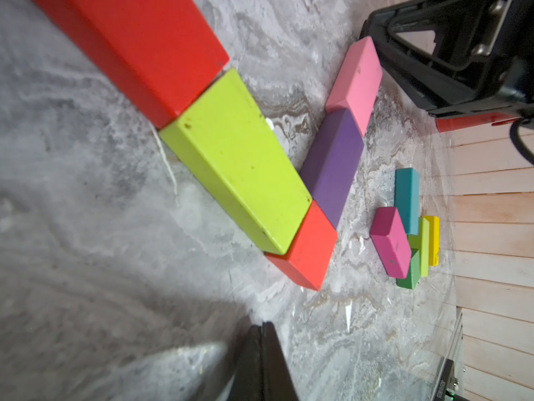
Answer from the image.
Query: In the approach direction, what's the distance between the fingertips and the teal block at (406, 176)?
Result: ~14.3 centimetres
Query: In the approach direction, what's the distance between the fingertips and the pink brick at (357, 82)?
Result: ~8.9 centimetres
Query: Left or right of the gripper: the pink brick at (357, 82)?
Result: Right
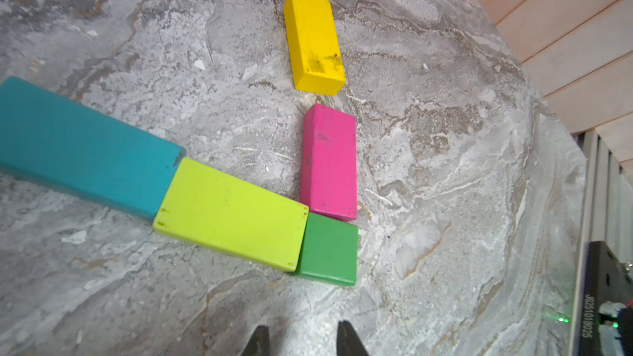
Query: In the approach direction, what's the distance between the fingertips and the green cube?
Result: ~3.4 centimetres
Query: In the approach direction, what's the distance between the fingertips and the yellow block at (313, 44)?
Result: ~10.8 centimetres
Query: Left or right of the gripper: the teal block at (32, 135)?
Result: Left
